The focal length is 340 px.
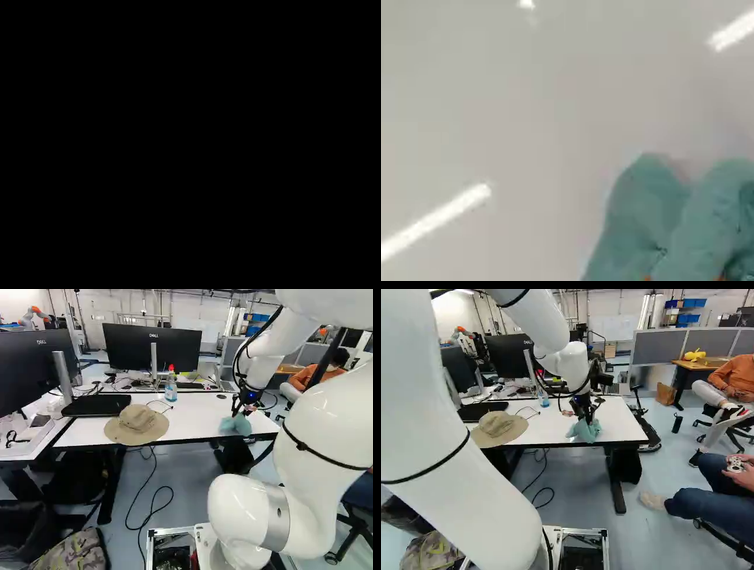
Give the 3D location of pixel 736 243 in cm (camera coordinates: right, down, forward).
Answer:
(7.0, 4.2, 13.1)

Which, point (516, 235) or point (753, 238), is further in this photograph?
point (516, 235)

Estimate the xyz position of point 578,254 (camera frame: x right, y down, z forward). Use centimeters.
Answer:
(0.6, 8.9, 26.9)

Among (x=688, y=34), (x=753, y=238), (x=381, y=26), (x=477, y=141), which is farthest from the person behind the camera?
(x=381, y=26)

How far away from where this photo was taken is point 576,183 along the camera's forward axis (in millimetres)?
283

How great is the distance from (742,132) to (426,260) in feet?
0.92

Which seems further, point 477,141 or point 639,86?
point 477,141

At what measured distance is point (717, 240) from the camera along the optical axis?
4.97 inches

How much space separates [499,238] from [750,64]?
0.24m

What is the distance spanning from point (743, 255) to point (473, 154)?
9.66 inches

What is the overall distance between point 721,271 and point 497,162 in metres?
0.23

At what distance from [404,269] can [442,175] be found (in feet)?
0.28

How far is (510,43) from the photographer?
1.091 feet

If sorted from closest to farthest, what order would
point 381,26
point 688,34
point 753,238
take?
1. point 753,238
2. point 688,34
3. point 381,26

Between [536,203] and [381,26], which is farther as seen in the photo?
[381,26]

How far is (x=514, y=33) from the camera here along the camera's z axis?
1.092ft

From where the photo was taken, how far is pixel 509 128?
31.7cm

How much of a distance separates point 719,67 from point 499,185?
199mm

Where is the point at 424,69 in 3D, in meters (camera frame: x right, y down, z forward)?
(-0.113, -0.055, 0.360)

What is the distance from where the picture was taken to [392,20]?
38.4cm

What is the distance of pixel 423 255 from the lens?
32.4 centimetres

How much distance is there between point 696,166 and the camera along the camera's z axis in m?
0.25

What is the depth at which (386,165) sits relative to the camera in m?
0.36
